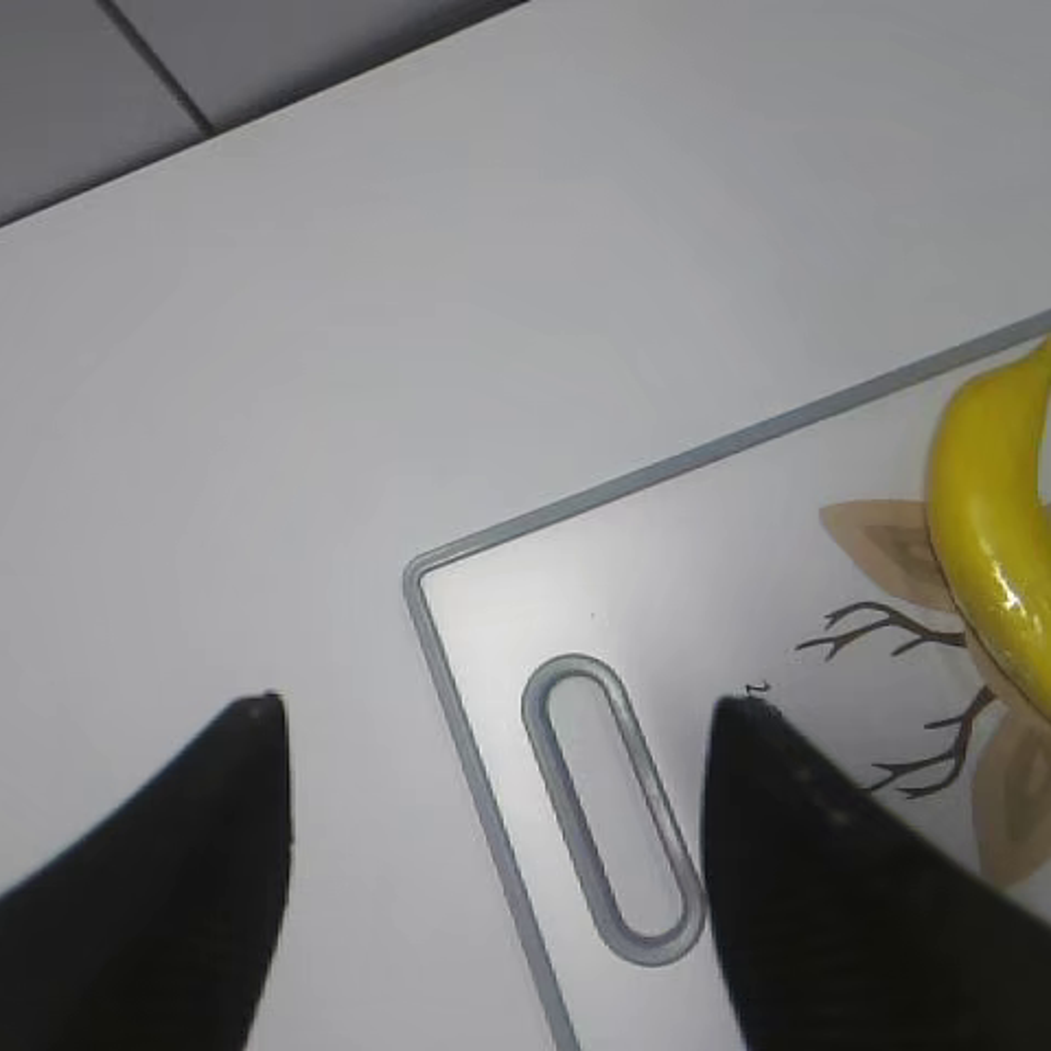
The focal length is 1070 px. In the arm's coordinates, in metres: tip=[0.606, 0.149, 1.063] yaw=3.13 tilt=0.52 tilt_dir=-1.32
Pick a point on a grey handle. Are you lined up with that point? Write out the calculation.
Grey handle: at (651, 951)
Where the gripper would land: (594, 685)
Offset right in the image ≈ 0.018 m
Offset up in the image ≈ -0.091 m
Image right, in the arm's axes = (cos(yaw), sin(yaw)) = (cos(3.13), sin(3.13)) = (-1.000, 0.012)
Image up, in the arm's axes = (-sin(yaw), cos(yaw)) = (-0.012, -1.000)
Move = offset right × image right + offset up × image up = 0.018 × (-1.000, 0.012) + (-0.091) × (-0.012, -1.000) = (-0.017, 0.091) m
Target = tip + move = (0.606, 0.149) + (-0.017, 0.091) = (0.589, 0.240) m
Distance to move = √((-0.017)² + 0.091²) = 0.093 m
Lined up (within 0.02 m)? 0.093 ≥ 0.02, so no
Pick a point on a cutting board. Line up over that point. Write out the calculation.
Cutting board: at (758, 563)
Where the gripper would land: (594, 685)
Offset right in the image ≈ 0.059 m
Offset up in the image ≈ 0.045 m
Image right, in the arm's axes = (cos(yaw), sin(yaw)) = (cos(3.13), sin(3.13)) = (-1.000, 0.012)
Image up, in the arm's axes = (-sin(yaw), cos(yaw)) = (-0.012, -1.000)
Move = offset right × image right + offset up × image up = 0.059 × (-1.000, 0.012) + 0.045 × (-0.012, -1.000) = (-0.060, -0.044) m
Target = tip + move = (0.606, 0.149) + (-0.060, -0.044) = (0.546, 0.105) m
Distance to move = √((-0.060)² + (-0.044)²) = 0.074 m
Lined up before moving (within 0.02 m)? 0.074 ≥ 0.02, so no
